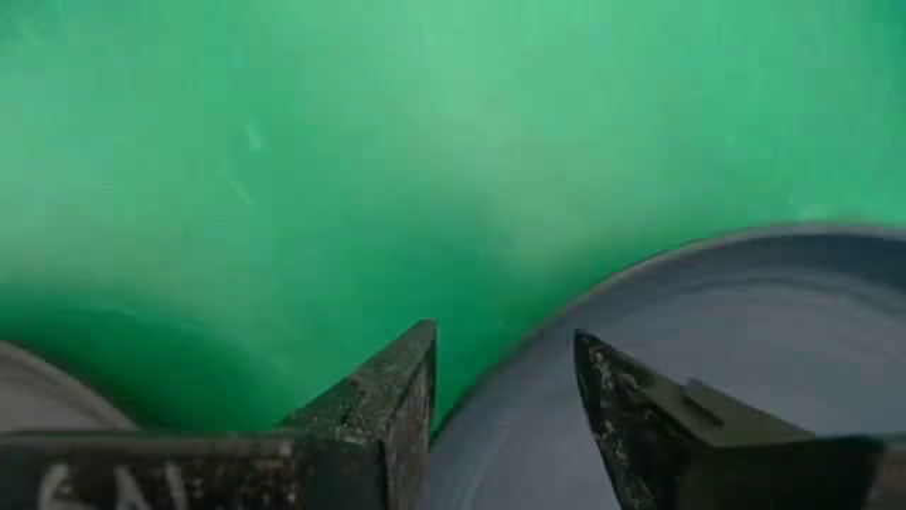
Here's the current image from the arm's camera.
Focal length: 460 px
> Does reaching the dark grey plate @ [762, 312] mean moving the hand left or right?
right
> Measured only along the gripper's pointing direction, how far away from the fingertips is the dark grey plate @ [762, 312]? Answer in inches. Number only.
0.4
